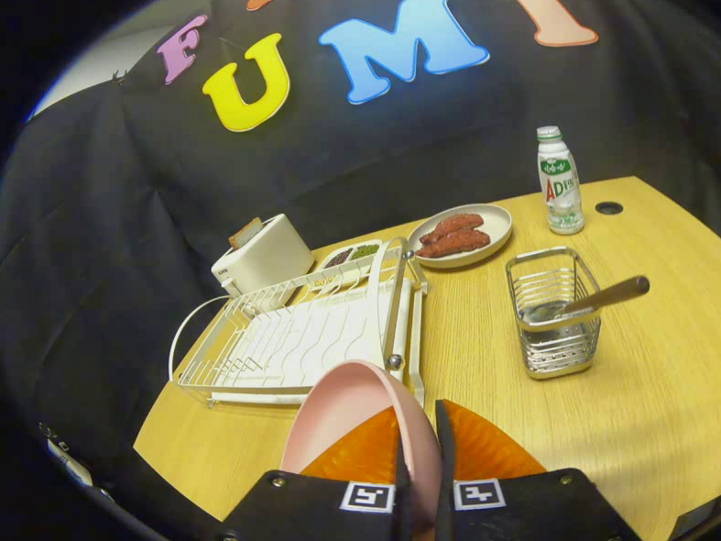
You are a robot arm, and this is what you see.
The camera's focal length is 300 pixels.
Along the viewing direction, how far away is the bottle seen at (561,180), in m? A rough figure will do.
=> Roughly 0.36 meters from the viewpoint.
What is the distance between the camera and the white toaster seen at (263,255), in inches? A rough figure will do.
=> Close to 24 inches.
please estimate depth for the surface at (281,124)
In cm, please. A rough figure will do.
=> 72 centimeters, roughly.
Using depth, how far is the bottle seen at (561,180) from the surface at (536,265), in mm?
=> About 158 millimeters apart.
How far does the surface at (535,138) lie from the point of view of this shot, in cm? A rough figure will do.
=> I'd estimate 53 centimeters.
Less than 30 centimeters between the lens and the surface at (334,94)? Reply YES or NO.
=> NO
